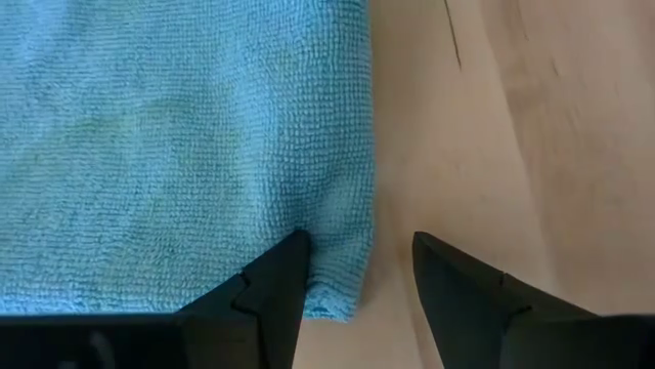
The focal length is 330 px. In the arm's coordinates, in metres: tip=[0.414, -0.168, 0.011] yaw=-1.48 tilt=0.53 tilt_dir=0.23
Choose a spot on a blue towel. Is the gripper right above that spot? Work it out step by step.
Blue towel: at (187, 127)
Spot straight below the gripper: (361, 245)
Offset right in the picture ~ -0.058 m
Offset up in the picture ~ 0.038 m
Picture right, in the arm's axes = (cos(yaw), sin(yaw)) = (cos(-1.48), sin(-1.48)) = (0.091, -0.996)
Picture up, in the arm's axes = (-sin(yaw), cos(yaw)) = (0.996, 0.091)
Move = offset right * picture right + offset up * picture up = -0.058 * (0.091, -0.996) + 0.038 * (0.996, 0.091) = (0.033, 0.061) m
New position = tip + move = (0.414, -0.168) + (0.033, 0.061) = (0.447, -0.107) m
Distance to move = sqrt(0.033**2 + 0.061**2) = 0.069 m
Lined up (within 0.02 m)? 0.069 >= 0.02, so no
